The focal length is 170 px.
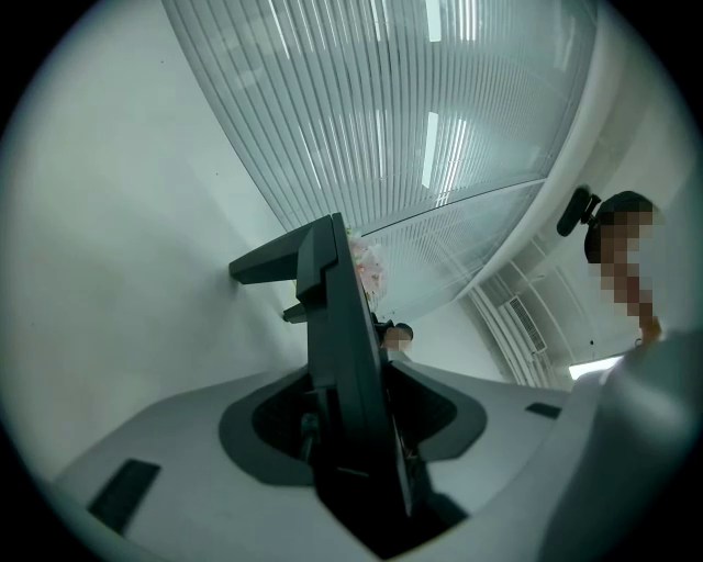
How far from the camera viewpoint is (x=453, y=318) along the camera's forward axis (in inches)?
94.54

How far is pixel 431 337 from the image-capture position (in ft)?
7.553

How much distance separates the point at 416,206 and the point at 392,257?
10.01 inches

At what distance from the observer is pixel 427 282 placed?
1226mm

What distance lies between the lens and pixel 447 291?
177.8 cm

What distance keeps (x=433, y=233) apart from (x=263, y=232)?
2.287 ft

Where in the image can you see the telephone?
(336,329)

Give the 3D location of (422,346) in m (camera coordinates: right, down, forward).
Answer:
(1.034, 0.965, 2.258)

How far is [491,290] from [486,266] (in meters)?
1.131

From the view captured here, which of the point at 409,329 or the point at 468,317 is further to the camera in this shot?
the point at 468,317

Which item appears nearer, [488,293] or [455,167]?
[455,167]

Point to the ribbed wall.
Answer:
[417,111]

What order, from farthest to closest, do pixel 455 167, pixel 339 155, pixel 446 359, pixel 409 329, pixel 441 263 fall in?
pixel 446 359
pixel 409 329
pixel 441 263
pixel 455 167
pixel 339 155

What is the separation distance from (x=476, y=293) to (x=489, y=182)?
225.6 centimetres

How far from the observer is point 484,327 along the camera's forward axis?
2211 millimetres

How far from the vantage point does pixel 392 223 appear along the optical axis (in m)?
0.543

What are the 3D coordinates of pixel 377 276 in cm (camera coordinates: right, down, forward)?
(3.9, -0.8, 25.9)

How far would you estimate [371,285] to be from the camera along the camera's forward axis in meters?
0.258

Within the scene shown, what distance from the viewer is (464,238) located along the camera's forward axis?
2.825 ft
